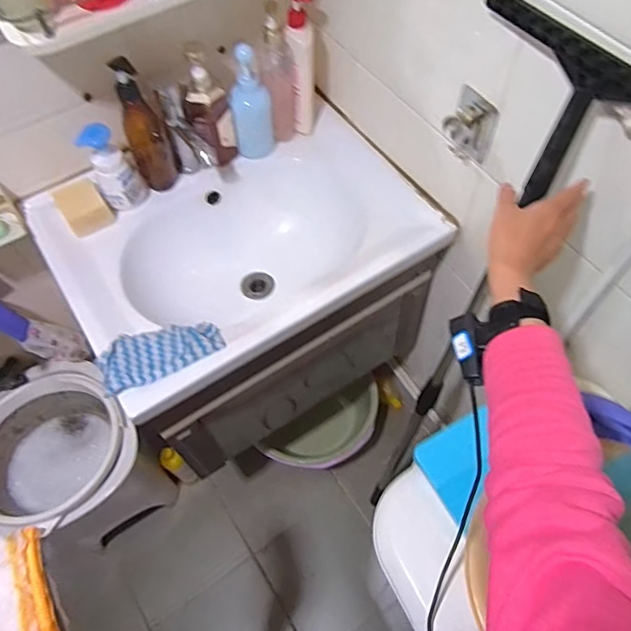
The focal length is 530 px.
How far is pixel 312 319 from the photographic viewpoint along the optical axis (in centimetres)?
83.7

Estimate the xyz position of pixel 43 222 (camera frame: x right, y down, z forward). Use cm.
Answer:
(-48.0, -16.4, 96.2)

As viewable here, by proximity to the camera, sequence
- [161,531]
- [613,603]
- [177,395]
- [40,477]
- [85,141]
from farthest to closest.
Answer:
1. [161,531]
2. [40,477]
3. [85,141]
4. [177,395]
5. [613,603]

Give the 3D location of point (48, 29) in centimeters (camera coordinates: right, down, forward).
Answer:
(-34.1, -36.6, 70.2)

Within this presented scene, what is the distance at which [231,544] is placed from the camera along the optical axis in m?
1.469

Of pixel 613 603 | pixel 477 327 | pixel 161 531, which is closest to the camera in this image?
pixel 613 603

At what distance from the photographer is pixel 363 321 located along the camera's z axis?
1.048 metres

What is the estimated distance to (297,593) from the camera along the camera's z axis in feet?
4.574

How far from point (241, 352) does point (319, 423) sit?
812mm

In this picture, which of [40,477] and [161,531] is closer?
[40,477]

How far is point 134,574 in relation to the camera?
1.435 m

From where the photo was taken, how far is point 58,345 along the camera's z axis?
1.129m

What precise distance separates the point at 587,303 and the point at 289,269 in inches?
22.35

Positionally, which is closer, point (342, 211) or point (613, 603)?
point (613, 603)

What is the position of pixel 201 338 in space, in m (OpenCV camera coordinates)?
(-0.172, 0.036, 0.805)

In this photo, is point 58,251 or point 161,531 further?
point 161,531

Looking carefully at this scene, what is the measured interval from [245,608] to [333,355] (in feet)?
2.592

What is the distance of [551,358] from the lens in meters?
0.425

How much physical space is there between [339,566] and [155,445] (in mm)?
602

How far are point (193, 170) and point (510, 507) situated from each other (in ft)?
2.885

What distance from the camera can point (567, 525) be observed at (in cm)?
30.7

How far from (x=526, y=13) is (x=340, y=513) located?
1271 millimetres

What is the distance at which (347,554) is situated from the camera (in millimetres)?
1423
